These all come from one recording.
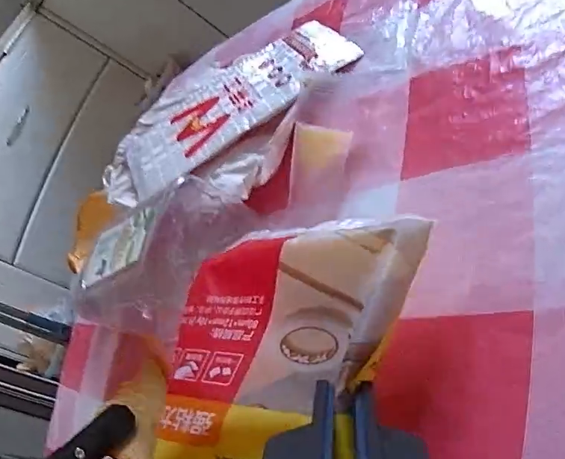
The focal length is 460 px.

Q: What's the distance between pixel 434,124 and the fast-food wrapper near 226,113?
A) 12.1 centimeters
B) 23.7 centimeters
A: A)
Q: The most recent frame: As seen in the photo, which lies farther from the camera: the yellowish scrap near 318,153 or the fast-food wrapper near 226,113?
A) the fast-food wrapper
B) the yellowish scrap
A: A)
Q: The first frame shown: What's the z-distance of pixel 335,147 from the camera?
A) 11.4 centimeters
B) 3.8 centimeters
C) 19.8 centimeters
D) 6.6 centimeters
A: C)
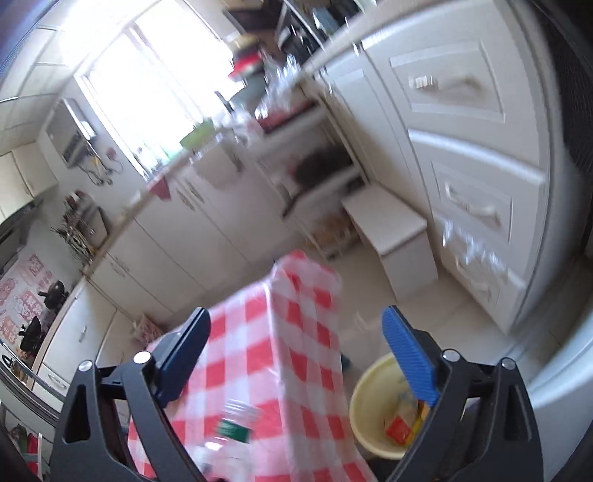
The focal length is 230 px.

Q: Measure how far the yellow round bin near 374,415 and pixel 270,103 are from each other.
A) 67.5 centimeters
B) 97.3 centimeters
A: B)
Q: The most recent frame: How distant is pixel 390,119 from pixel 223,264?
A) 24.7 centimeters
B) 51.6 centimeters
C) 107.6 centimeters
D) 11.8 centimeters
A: C)
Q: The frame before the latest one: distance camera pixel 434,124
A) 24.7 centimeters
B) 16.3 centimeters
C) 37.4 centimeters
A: B)
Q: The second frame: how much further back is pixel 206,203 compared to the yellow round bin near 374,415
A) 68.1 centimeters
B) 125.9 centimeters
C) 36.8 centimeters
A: A)
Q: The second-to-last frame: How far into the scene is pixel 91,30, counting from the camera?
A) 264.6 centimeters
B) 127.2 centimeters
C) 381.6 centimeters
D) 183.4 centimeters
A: B)
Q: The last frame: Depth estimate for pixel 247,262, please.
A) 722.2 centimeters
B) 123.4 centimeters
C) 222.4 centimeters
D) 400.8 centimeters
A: B)
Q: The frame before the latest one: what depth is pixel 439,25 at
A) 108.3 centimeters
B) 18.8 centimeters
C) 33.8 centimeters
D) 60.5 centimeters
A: B)
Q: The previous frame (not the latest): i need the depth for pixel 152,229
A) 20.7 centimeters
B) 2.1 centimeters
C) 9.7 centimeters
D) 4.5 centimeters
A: A)
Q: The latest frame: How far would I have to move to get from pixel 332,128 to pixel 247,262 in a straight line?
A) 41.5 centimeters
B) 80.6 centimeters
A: B)
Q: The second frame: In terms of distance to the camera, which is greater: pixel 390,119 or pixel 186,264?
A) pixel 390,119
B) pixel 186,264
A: B)
